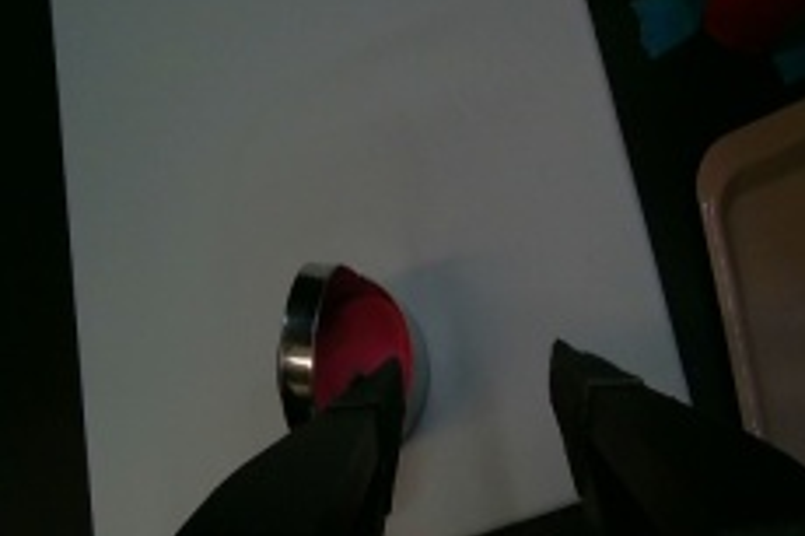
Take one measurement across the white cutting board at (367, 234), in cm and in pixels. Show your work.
Actual size ≈ 27.0 cm
Opposite edges: (76, 258), (637, 212)
Size in pixels = √((637 - 76)² + (258 - 212)²) = 563 px
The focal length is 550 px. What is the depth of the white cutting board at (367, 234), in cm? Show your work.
Depth = focal length × actual size / size in pixels = 550 × 27.0 / 563 = 26.4 cm
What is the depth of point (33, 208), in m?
0.284
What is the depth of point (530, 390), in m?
0.225
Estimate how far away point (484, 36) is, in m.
0.249
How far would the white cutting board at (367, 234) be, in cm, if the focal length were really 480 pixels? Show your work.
Depth = focal length × actual size / size in pixels = 480 × 27.0 / 563 = 23.0 cm
